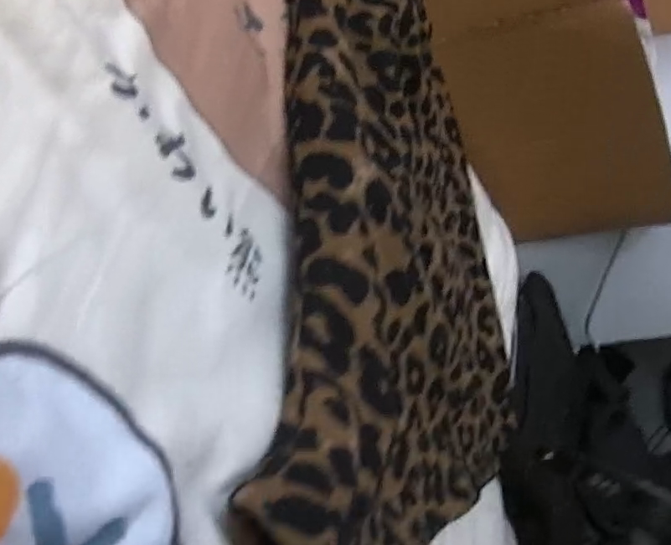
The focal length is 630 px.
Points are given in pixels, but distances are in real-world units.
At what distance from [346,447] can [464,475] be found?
167 millimetres

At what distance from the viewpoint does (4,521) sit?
11.2 cm

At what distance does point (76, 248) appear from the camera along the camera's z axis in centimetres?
15.7

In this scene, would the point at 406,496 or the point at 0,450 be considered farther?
the point at 406,496

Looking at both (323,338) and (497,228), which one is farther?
(497,228)

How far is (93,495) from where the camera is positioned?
0.136 metres

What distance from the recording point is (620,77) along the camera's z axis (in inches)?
18.97

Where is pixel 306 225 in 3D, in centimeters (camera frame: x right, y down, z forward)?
(-1.1, -1.8, 23.9)

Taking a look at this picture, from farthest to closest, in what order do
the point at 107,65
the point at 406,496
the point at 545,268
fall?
the point at 545,268, the point at 406,496, the point at 107,65

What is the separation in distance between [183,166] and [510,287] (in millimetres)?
395

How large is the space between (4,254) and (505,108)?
0.485 meters

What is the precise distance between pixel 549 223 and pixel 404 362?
338mm

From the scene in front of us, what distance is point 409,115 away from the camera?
35.8 cm

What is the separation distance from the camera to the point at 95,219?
0.540 ft

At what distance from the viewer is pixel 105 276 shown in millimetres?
163

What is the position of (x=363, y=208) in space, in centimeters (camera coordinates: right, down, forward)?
(1.1, -2.6, 24.9)

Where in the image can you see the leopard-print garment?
(389,298)

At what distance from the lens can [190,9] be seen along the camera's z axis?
233 mm
